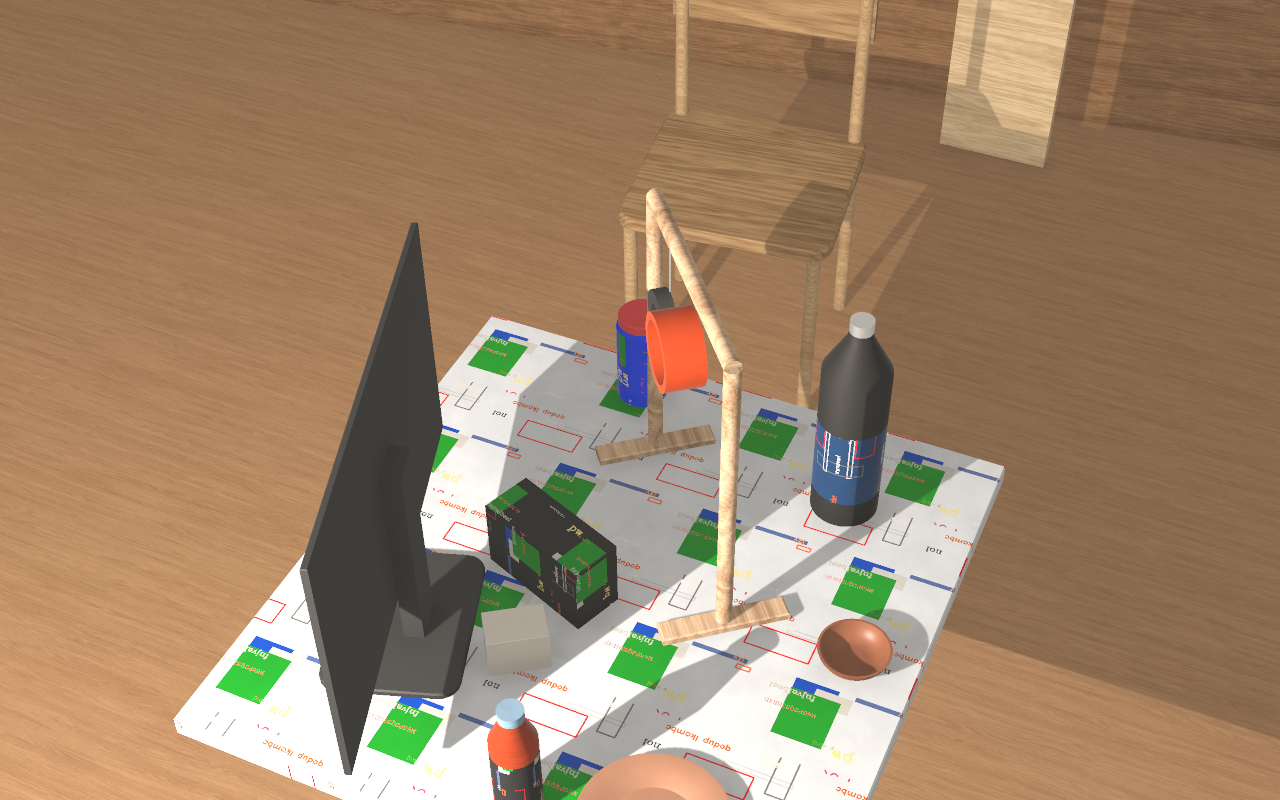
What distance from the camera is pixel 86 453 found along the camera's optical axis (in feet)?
11.79

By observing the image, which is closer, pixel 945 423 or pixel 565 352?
pixel 565 352

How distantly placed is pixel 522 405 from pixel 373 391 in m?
0.55

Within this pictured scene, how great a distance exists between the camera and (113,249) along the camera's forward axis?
4099 millimetres

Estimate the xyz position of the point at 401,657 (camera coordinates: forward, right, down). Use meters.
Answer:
(2.028, -0.284, 0.306)

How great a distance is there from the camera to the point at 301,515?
3.46 meters

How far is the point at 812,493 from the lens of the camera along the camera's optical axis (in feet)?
7.21

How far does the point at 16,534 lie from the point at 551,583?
1786 mm

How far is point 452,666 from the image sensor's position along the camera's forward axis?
6.620ft

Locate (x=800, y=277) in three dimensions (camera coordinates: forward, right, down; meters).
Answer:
(3.998, 0.376, -0.287)

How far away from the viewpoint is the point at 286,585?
2.12 meters

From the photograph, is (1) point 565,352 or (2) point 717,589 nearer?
(2) point 717,589

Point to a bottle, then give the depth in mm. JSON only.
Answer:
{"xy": [851, 426], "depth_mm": 2066}

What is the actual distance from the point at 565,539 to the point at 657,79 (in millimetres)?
2782

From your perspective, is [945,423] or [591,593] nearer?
[591,593]

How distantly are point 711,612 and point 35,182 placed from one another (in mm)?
2868

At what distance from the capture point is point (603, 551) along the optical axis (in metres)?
2.03

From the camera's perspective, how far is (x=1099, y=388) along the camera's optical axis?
3.71m

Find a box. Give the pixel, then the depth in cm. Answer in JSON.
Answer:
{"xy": [516, 639], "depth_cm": 198.4}
